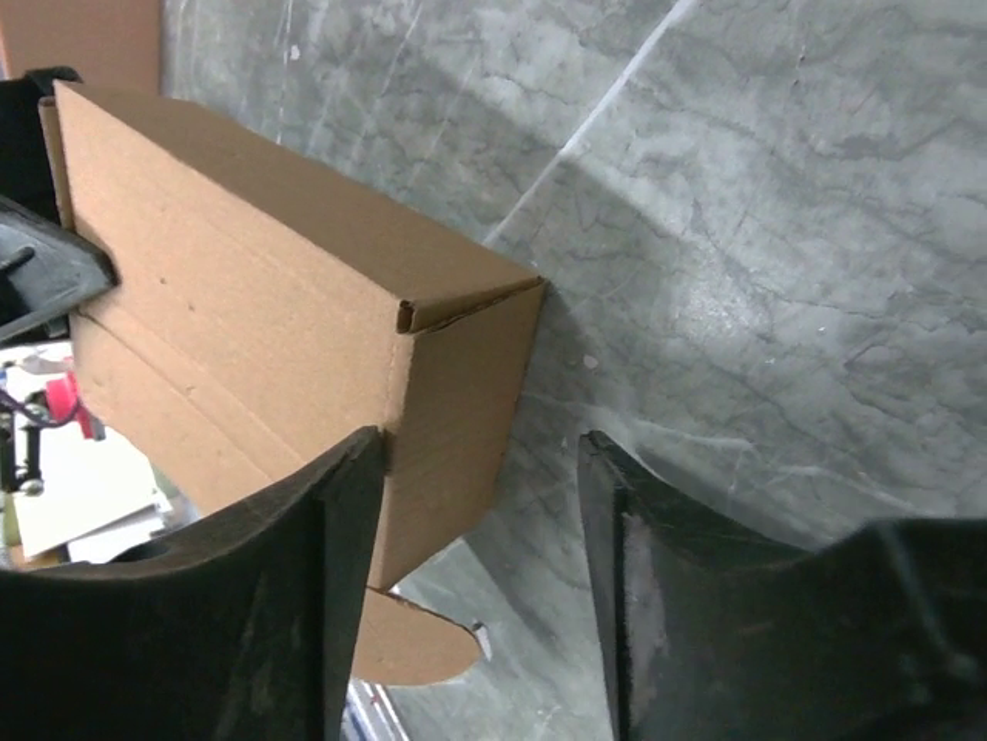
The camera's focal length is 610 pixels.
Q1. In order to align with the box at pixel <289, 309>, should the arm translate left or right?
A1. left

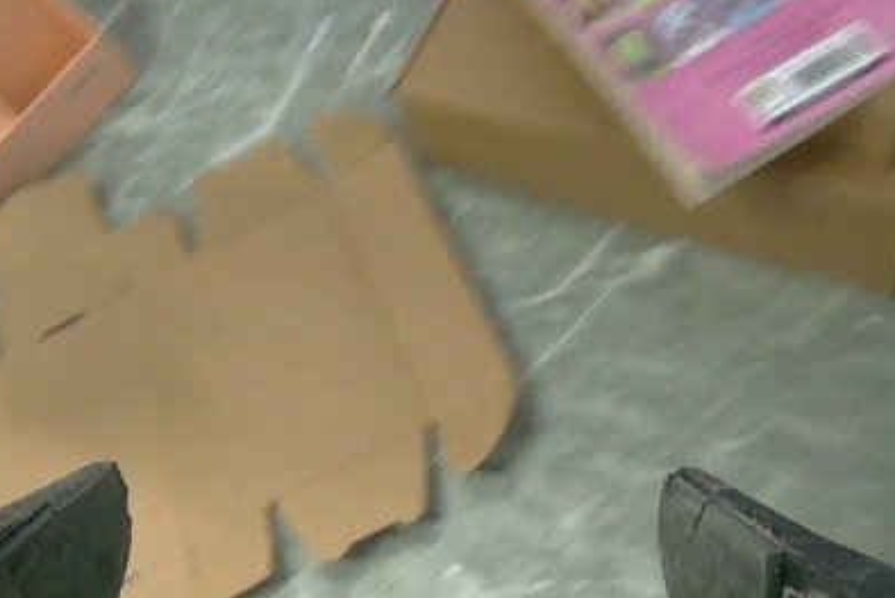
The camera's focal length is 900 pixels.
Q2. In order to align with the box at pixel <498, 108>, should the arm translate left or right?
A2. right

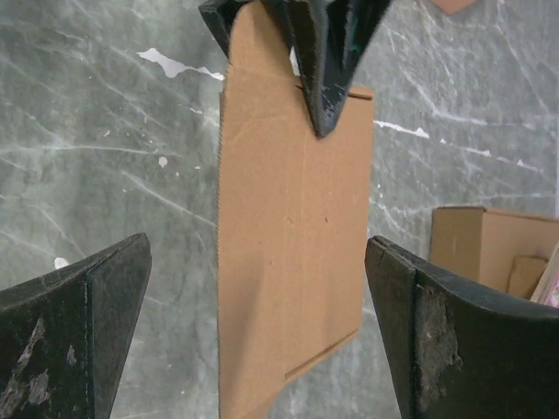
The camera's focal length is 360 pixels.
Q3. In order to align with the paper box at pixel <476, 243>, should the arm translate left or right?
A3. right

